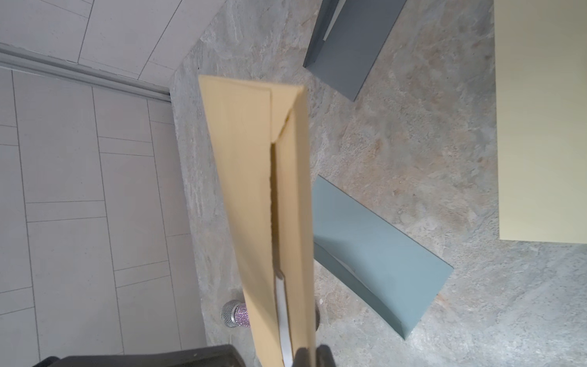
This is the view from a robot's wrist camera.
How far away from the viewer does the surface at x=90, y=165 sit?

I'd estimate 66.3 centimeters.

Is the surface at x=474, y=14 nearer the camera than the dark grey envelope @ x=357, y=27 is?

yep

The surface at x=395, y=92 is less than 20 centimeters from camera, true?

nope

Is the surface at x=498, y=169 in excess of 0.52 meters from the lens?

nope

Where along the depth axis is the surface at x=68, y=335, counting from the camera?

55.1 centimeters from the camera.

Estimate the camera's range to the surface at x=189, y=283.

Somewhere near 73.1 centimeters.

